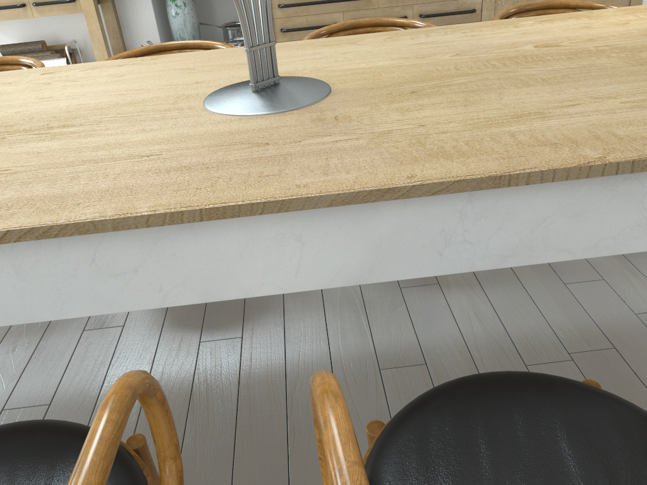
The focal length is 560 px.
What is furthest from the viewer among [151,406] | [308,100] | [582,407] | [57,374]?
[57,374]

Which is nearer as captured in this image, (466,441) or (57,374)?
(466,441)

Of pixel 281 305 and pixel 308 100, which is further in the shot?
pixel 281 305

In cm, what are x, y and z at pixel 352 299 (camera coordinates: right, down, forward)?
(9, 24, 184)

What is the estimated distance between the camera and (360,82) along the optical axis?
3.90 ft

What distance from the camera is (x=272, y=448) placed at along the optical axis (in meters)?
1.36

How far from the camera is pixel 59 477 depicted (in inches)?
29.7

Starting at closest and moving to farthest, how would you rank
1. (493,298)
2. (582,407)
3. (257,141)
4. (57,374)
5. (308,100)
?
(582,407), (257,141), (308,100), (57,374), (493,298)

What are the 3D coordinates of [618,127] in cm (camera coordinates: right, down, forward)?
(45, -15, 85)

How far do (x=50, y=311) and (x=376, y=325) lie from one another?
41.7 inches

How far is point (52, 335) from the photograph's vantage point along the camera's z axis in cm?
181

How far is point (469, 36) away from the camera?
1483 millimetres

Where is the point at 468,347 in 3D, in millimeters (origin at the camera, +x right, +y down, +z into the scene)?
(415, 348, 1604)

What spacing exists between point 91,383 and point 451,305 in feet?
3.61

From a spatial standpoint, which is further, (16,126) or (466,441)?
(16,126)

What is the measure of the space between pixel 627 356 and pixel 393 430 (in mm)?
1039

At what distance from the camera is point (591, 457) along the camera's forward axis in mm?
711

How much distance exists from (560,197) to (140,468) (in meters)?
0.72

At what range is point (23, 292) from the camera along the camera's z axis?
83 centimetres

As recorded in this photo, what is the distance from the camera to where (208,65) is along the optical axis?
144 centimetres

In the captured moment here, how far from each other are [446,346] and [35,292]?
3.72ft

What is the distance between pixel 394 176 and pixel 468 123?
0.23 metres

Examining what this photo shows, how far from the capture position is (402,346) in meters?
1.63
